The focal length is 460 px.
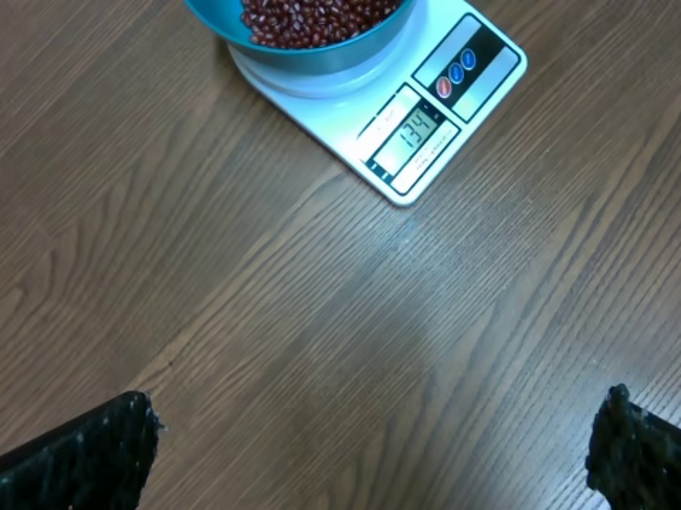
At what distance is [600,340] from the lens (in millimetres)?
319

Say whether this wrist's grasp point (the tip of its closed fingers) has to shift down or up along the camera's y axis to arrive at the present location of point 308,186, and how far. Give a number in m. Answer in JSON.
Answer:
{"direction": "up", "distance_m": 0.087}

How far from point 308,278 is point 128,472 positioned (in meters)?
0.265

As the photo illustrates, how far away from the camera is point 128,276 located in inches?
14.65

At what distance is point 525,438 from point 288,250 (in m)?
0.222

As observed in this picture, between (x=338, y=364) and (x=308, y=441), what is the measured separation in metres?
0.059

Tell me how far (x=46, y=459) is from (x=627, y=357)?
13.95 inches

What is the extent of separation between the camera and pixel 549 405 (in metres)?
0.319

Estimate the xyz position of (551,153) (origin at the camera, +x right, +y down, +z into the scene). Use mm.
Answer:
(162, -78, 340)

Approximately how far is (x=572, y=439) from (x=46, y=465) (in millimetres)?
338

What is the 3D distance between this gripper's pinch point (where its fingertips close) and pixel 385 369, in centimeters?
24.9

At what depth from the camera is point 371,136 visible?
34.0 centimetres

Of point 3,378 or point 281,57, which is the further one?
point 3,378

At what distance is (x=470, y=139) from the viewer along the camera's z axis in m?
0.349

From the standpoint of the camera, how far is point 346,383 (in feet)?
1.116

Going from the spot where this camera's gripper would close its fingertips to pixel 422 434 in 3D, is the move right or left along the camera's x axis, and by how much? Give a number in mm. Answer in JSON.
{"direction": "right", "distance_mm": 52}

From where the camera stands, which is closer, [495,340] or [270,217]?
[495,340]

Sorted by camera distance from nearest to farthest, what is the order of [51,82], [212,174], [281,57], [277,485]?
[281,57] < [277,485] < [212,174] < [51,82]

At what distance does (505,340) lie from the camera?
328 millimetres

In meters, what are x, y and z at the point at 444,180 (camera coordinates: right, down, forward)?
(0.081, -0.057, 0.348)

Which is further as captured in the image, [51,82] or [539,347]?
[51,82]

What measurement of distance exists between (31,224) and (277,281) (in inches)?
8.09

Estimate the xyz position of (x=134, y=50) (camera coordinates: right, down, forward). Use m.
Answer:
(-0.170, -0.170, 0.396)

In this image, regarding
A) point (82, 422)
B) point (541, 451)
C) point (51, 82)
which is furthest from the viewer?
point (51, 82)

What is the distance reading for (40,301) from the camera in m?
0.379

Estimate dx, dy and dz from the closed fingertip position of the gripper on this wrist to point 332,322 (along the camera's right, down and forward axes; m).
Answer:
(-0.013, 0.016, 0.252)

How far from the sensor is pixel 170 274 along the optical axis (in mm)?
368
